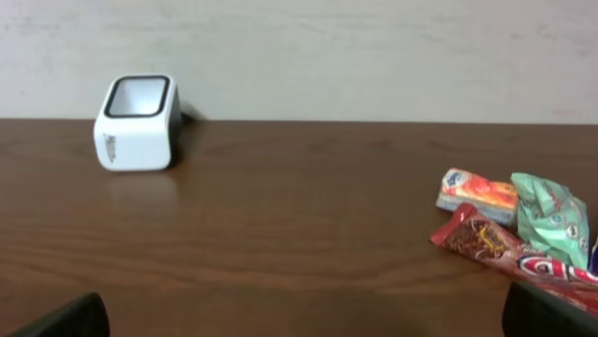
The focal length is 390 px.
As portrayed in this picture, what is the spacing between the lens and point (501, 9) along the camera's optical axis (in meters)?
0.540

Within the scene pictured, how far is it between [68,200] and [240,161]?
0.202 meters

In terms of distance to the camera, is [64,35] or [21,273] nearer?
[21,273]

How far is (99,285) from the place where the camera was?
32.4cm

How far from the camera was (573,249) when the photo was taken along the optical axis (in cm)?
31.6

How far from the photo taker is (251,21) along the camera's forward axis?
0.553 m

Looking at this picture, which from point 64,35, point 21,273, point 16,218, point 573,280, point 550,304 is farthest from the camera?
point 64,35

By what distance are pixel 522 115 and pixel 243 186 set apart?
1.484 ft

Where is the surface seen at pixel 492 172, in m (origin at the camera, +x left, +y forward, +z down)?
(-0.238, 0.483, 0.005)

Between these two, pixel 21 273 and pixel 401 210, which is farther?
pixel 401 210

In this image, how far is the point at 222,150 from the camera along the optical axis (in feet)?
1.759

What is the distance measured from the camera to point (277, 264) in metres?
0.344

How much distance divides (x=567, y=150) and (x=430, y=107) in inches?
7.62

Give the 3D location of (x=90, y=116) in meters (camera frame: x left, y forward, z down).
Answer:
(0.335, 0.630, -0.082)

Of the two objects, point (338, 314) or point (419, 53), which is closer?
point (338, 314)

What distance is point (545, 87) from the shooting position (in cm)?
59.1

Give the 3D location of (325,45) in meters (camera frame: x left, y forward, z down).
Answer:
(-0.037, 0.568, -0.176)

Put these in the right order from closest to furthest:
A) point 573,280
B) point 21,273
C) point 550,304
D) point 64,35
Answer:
point 550,304 < point 573,280 < point 21,273 < point 64,35

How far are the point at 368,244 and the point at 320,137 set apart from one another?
23.9 centimetres

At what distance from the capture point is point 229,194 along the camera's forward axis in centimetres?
44.2

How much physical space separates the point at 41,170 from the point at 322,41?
0.410m

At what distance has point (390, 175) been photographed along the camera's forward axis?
1.570 ft
